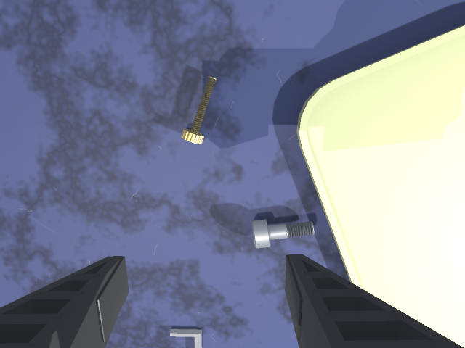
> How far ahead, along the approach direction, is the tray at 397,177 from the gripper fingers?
The tray at 397,177 is 10.7 cm ahead.
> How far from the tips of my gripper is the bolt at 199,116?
The gap is 11.7 cm.
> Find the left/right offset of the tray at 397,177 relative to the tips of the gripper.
Probably 12.1 cm right.
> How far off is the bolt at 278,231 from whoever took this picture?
Close to 21.8 cm.
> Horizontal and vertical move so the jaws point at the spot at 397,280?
13.0 cm right and 7.4 cm down should do it.
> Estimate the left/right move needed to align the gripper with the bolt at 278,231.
Just about 4.1 cm right.
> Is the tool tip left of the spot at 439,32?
Yes
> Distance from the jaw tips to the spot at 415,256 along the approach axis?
That'd be 10.3 cm.
